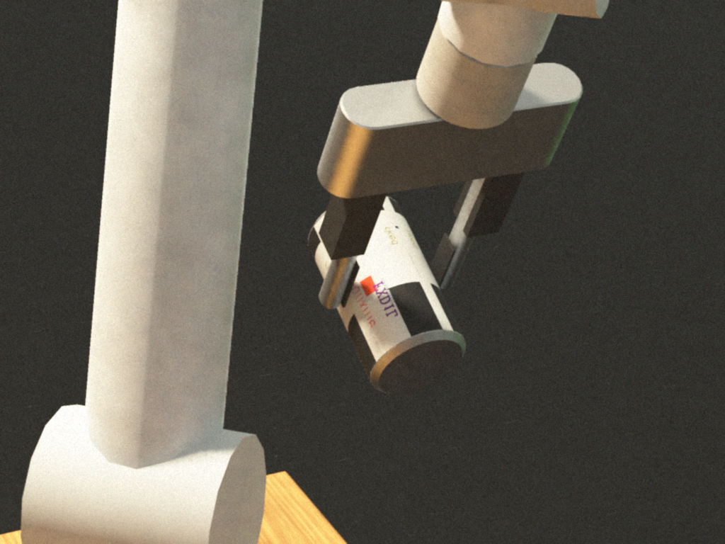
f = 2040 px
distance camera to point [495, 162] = 123 centimetres
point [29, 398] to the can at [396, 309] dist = 147 centimetres
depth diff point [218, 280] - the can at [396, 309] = -39 centimetres
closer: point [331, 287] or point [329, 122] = point [331, 287]
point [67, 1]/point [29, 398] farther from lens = point [67, 1]
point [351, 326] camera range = 131 centimetres
